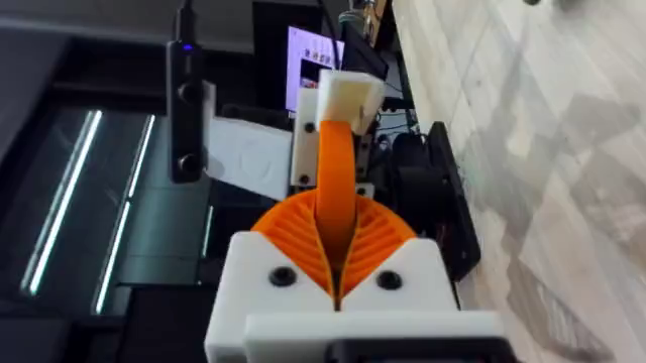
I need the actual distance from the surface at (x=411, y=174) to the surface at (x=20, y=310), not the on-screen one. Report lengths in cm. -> Around 291.1 cm
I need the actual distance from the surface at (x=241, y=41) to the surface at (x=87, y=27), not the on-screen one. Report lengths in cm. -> Around 121.1 cm
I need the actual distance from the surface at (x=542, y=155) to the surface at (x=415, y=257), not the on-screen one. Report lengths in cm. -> Around 22.5 cm
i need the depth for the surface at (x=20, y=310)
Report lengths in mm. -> Around 2330 mm
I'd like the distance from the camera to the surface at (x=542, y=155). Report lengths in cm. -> Around 29.1 cm
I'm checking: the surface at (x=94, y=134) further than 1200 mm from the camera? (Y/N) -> Y
